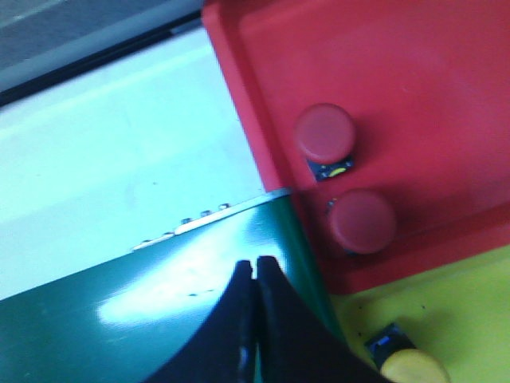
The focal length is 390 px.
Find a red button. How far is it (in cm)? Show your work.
Location: (324, 127)
Endpoints: (296, 134), (355, 134)
Apparent span = 355 - 296 = 59 px
Real span ~ 3.6 cm
Depth = focal length * real span / apparent span = 390 * 3.6 / 59 = 23.8 cm
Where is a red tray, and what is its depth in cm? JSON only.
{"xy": [417, 69], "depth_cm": 31.3}
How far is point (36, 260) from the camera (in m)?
0.34
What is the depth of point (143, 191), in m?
0.34
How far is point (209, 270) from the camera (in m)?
0.25
